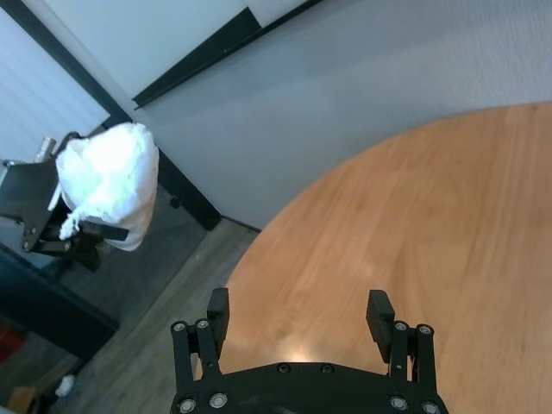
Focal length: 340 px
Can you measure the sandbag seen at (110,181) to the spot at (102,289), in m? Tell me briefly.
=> Best guess: 3.6 m.
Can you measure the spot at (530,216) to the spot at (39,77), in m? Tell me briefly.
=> Best guess: 2.3 m.
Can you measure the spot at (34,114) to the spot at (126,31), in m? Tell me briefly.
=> Best guess: 1.1 m.
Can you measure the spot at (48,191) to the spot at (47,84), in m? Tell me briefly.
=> Best guess: 2.1 m.
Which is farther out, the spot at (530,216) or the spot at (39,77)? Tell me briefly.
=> I'd go with the spot at (39,77).
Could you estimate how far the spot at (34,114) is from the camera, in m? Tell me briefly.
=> 1.8 m, roughly.
